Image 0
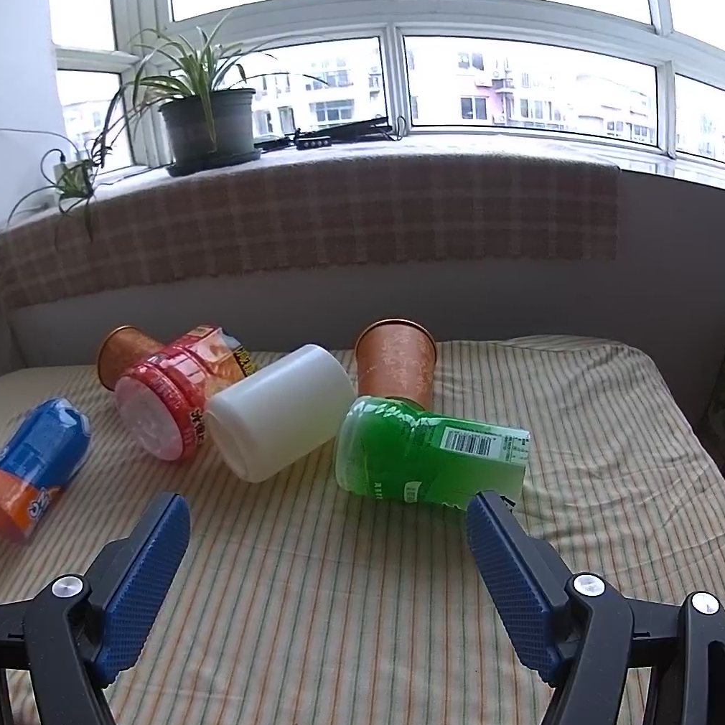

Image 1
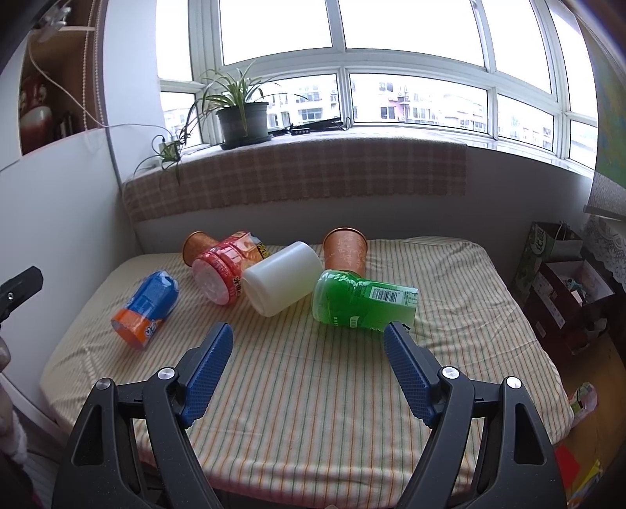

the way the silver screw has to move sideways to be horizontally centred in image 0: left.
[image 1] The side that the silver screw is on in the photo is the right.
